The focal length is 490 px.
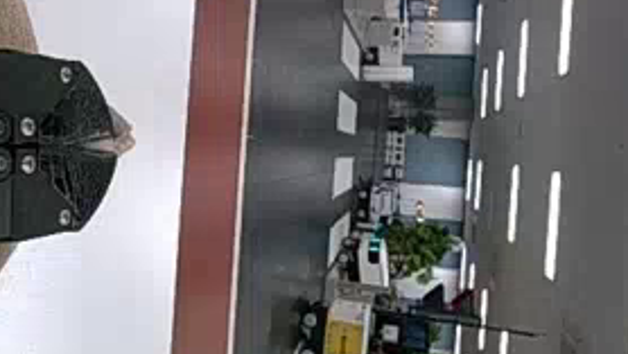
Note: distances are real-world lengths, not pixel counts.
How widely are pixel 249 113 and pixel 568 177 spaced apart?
402.3 cm

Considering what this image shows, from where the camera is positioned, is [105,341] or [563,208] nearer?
[105,341]

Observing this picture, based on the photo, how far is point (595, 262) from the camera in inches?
184.11

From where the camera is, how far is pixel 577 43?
218.32 inches

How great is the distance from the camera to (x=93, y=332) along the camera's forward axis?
417 millimetres

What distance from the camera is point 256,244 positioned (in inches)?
141.56

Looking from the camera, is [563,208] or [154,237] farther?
[563,208]

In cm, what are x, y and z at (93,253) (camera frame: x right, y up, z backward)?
(-18.5, -6.4, -40.3)

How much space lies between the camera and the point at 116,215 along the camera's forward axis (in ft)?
1.40

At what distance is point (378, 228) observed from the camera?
31.016 feet

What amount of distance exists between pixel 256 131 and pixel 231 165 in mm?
466

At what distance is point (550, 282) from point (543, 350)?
2.656 ft

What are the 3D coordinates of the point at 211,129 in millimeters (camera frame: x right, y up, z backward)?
(-568, 263, -2653)

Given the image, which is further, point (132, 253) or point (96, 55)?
point (132, 253)

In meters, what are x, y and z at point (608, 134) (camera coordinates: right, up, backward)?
(2.593, 0.390, -4.489)

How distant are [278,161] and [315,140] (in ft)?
4.32

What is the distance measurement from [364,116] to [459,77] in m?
3.61

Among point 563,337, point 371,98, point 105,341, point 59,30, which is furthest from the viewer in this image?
point 371,98

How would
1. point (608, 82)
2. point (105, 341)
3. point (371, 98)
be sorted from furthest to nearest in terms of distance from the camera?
1. point (371, 98)
2. point (608, 82)
3. point (105, 341)

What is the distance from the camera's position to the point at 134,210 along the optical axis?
453 mm

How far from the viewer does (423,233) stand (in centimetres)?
940.2

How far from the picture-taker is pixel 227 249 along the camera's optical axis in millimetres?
3055

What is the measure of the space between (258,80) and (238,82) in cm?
36.8
